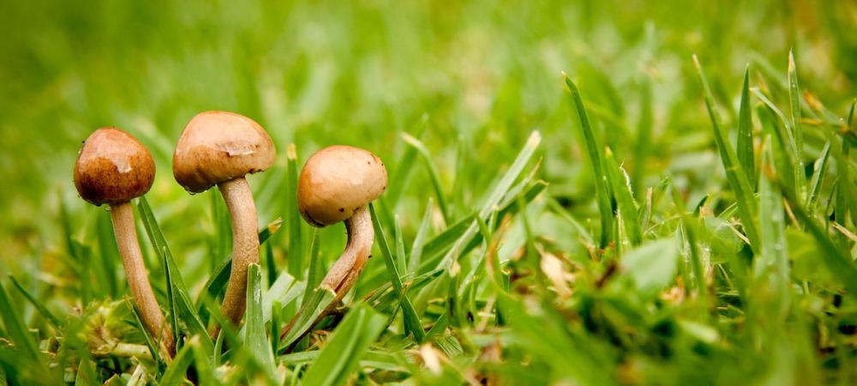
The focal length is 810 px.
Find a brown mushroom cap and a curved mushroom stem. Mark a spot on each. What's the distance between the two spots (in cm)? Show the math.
Brown mushroom cap: pixel (220, 150), depth: about 16.2 cm
Curved mushroom stem: pixel (240, 247), depth: about 17.4 cm
Offset across the image: about 2.0 cm
Depth offset = 17.4 - 16.2 = 1.2 cm
Distance = sqrt(offset across the image^2 + depth offset^2) = sqrt(2.0^2 + 1.2^2) = 2.3 cm
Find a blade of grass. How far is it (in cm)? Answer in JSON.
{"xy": [733, 168], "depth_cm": 16.9}
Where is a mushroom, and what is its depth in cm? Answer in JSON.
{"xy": [116, 187], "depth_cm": 16.5}
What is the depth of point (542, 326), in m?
0.15
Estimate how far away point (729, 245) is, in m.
0.17
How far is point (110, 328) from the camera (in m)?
0.19
